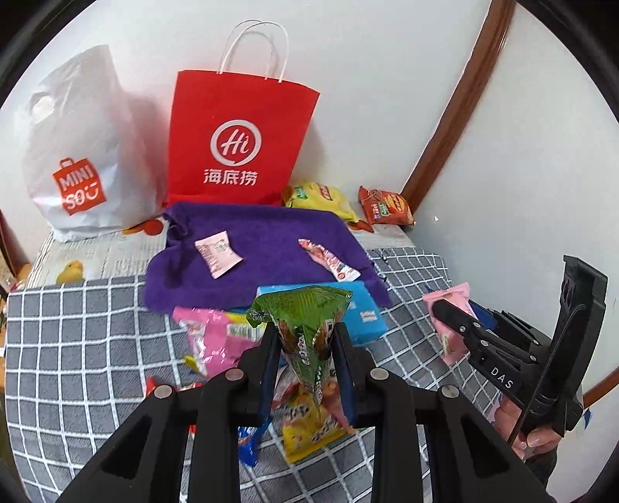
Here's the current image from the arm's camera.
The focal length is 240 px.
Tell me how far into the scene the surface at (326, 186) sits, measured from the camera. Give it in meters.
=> Roughly 0.572 m.
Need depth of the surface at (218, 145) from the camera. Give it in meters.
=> Roughly 0.330 m.
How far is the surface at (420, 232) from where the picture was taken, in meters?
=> Roughly 0.720 m.
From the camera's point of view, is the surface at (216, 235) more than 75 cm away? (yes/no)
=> No.
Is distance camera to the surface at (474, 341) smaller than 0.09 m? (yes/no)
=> No.
